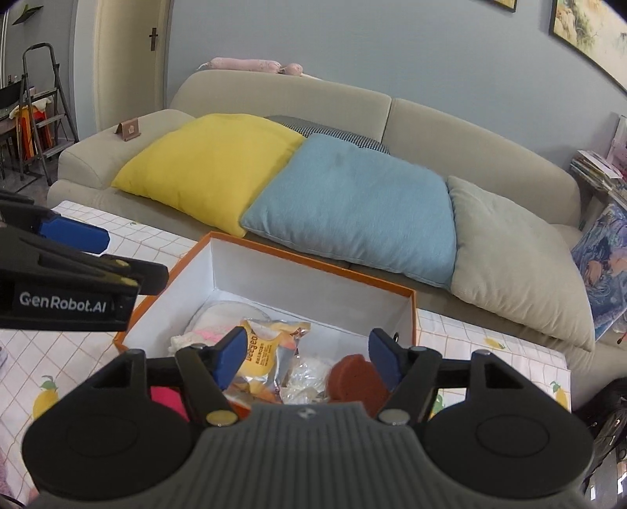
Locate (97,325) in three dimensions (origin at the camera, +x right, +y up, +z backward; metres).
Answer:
(-0.073, -0.021, -0.081)

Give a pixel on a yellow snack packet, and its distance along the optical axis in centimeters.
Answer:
(267, 349), 29.1 centimeters

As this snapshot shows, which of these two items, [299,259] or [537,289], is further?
[537,289]

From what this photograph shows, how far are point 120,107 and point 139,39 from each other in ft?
2.260

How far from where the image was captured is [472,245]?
1.649 feet

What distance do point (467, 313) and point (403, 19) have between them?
1149mm

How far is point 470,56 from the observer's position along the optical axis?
2.767ft

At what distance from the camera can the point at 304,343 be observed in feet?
1.332

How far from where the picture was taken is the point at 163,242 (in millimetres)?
515

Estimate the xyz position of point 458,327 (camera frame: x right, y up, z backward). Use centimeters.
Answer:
(26.4, -11.2, -46.3)

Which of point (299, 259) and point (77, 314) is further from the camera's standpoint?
point (299, 259)

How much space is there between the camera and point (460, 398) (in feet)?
1.182

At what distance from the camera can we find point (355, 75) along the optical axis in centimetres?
105.3

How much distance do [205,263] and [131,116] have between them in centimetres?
265.9

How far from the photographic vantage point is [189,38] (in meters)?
1.093

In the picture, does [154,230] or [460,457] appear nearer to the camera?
[460,457]

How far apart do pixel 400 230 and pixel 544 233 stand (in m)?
0.456

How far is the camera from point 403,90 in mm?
1031

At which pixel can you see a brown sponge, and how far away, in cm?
[357, 380], 28.8 cm
